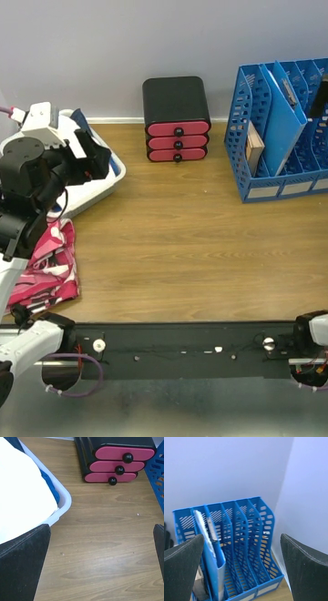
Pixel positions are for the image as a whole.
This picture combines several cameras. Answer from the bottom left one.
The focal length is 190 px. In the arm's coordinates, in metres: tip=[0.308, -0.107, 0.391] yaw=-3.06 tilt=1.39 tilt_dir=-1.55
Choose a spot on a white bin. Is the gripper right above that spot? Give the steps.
White bin: pixel (64, 503)
Spot straight below the gripper: (54, 581)
Gap right in the picture ≈ -0.011 m (measured parallel to the ground, though from here the point appears right of the landing spot)
Gap up in the picture ≈ 0.164 m
Picture right, in the arm's axes = (cos(yaw), sin(yaw)) = (cos(-3.06), sin(-3.06)) = (-0.997, -0.082)
Picture up, in the arm's axes = (-sin(yaw), cos(yaw)) = (0.082, -0.997)
Move = gap right * picture right + gap up * picture up = -0.011 * (-0.997, -0.082) + 0.164 * (0.082, -0.997) = (0.024, -0.163) m
Target = tip + move = (0.308, -0.107) + (0.024, -0.163) = (0.332, -0.270) m
Length of the move = sqrt(0.024^2 + (-0.163)^2) = 0.165 m
Lined up (within 0.02 m)? 0.165 >= 0.02, so no
